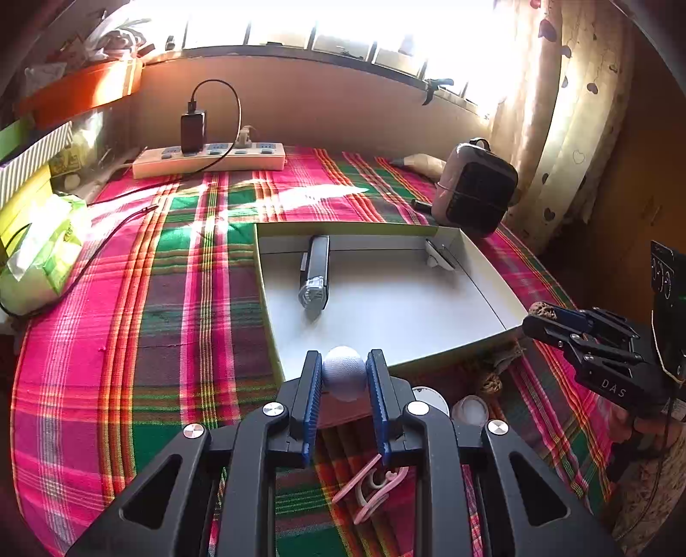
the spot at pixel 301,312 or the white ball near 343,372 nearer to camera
The white ball near 343,372.
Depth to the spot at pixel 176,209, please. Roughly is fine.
26 centimeters.
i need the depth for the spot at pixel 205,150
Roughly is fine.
34 centimeters.
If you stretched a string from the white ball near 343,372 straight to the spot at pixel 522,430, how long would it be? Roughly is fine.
19 centimeters.
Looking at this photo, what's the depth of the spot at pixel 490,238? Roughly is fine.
40 centimeters.
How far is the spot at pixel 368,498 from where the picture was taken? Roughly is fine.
12 centimeters.
